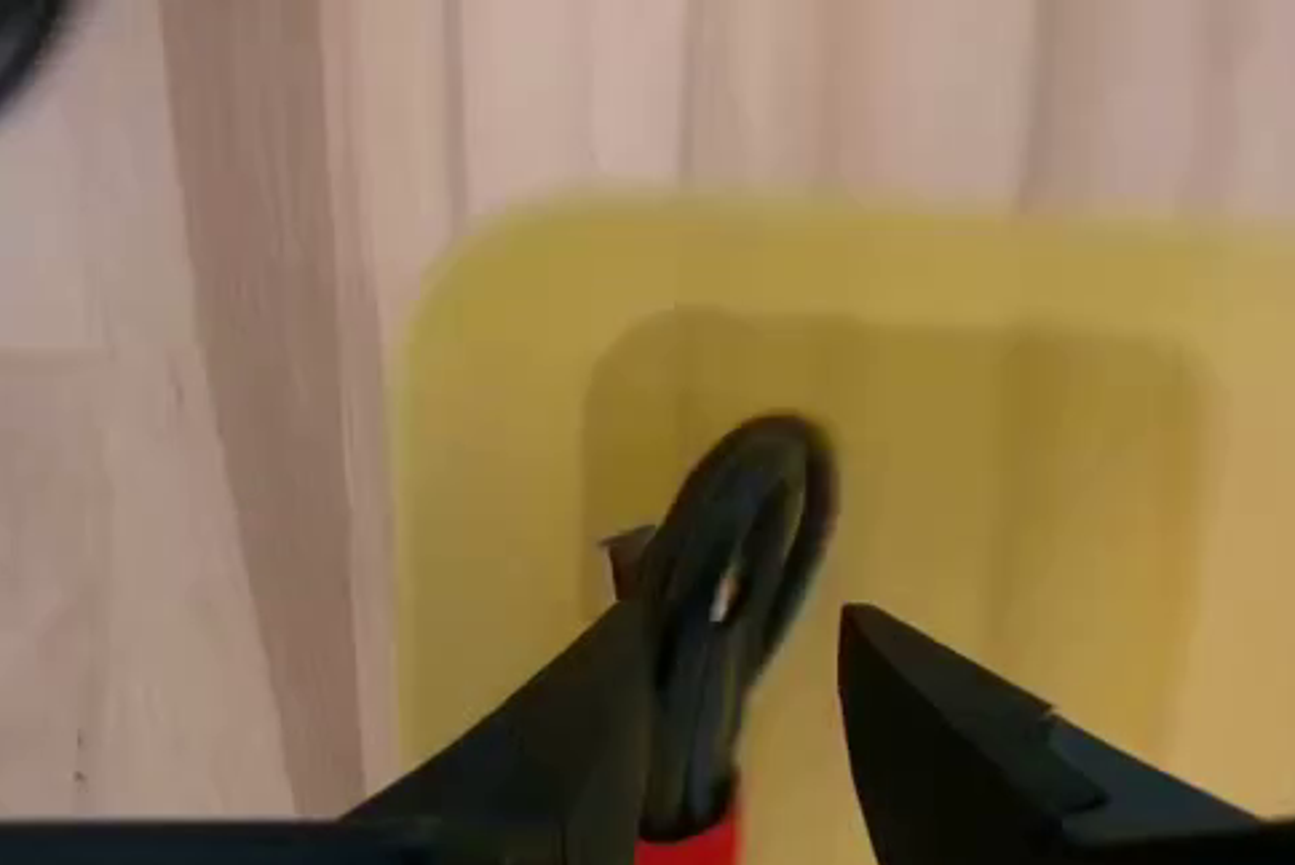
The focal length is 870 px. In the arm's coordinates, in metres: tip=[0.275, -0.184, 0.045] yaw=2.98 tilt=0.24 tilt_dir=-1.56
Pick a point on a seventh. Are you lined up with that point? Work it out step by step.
Seventh: pixel (726, 630)
Spot straight below the gripper: (751, 626)
Error right in the picture ≈ -0.003 m
Error up in the picture ≈ 0.001 m
Picture right, in the arm's axes = (cos(yaw), sin(yaw)) = (cos(2.98), sin(2.98)) = (-0.987, 0.161)
Picture up, in the arm's axes = (-sin(yaw), cos(yaw)) = (-0.161, -0.987)
Move = error right · picture right + error up · picture up = -0.003 · (-0.987, 0.161) + 0.001 · (-0.161, -0.987) = (0.003, -0.001) m
New position = tip + move = (0.275, -0.184) + (0.003, -0.001) = (0.278, -0.185) m
Distance to move = √(0.003² + (-0.001)²) = 0.003 m
Lined up (within 0.02 m)? 0.003 < 0.02, so yes
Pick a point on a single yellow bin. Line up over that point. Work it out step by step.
Single yellow bin: pixel (490, 376)
Spot straight below the gripper: (751, 626)
Error right in the picture ≈ -0.047 m
Error up in the picture ≈ 0.034 m
Picture right, in the arm's axes = (cos(yaw), sin(yaw)) = (cos(2.98), sin(2.98)) = (-0.987, 0.161)
Picture up, in the arm's axes = (-sin(yaw), cos(yaw)) = (-0.161, -0.987)
Move = error right · picture right + error up · picture up = -0.047 · (-0.987, 0.161) + 0.034 · (-0.161, -0.987) = (0.041, -0.041) m
New position = tip + move = (0.275, -0.184) + (0.041, -0.041) = (0.316, -0.225) m
Distance to move = √(0.041² + (-0.041)²) = 0.058 m
Lined up before moving (within 0.02 m)? 0.058 ≥ 0.02, so no
